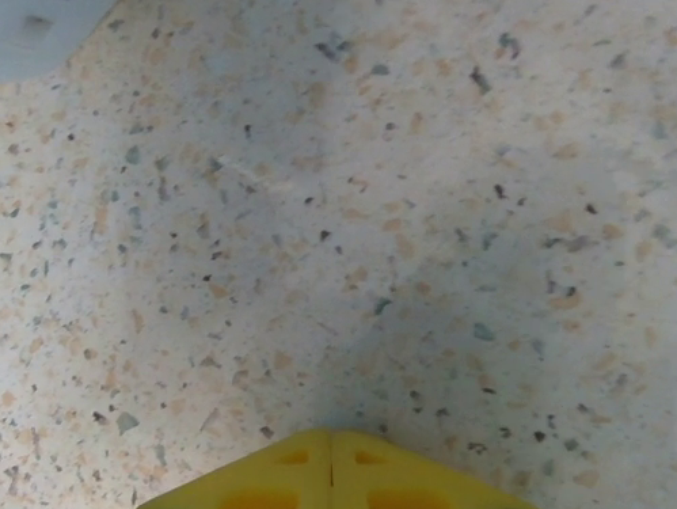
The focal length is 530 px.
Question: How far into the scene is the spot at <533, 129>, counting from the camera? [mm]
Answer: It's about 83 mm away.

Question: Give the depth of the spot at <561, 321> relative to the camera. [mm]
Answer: 83 mm or so.

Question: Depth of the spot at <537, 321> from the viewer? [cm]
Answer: Roughly 8.4 cm.

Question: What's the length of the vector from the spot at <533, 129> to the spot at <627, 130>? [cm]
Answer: roughly 1.3 cm

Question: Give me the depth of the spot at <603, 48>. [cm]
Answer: 7.9 cm.

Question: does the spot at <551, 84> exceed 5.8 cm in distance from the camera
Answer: yes

